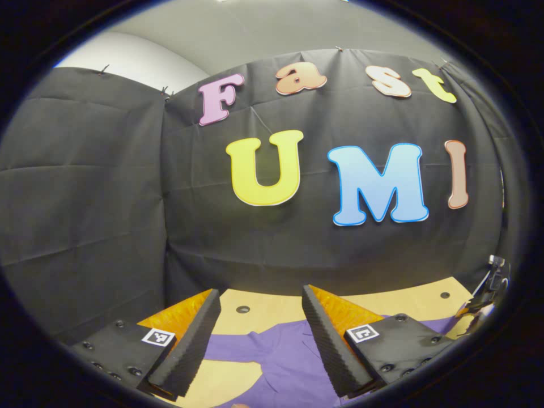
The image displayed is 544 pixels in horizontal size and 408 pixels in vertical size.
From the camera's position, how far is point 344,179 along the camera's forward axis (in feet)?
2.249

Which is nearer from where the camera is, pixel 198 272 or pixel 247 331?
pixel 247 331

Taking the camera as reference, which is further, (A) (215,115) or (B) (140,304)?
(A) (215,115)

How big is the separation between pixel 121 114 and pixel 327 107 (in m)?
1.269

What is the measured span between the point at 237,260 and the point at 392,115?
108.4 cm

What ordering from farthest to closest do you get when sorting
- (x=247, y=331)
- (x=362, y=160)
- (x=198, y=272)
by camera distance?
(x=198, y=272) > (x=362, y=160) > (x=247, y=331)

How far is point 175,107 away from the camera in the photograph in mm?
1062

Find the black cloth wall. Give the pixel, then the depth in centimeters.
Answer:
(122, 198), 76.8 centimeters

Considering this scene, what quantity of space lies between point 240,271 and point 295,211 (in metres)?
0.423

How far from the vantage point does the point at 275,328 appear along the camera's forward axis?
1.612 ft

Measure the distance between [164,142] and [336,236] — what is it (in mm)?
1263

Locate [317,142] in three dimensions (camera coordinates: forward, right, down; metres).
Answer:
(0.743, 0.202, -0.307)

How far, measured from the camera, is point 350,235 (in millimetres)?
667

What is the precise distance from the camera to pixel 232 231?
847mm

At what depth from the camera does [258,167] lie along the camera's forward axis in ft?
2.790

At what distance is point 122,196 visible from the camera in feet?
2.528

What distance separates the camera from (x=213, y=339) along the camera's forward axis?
427 millimetres

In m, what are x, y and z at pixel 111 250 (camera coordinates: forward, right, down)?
(0.627, -0.820, 0.270)
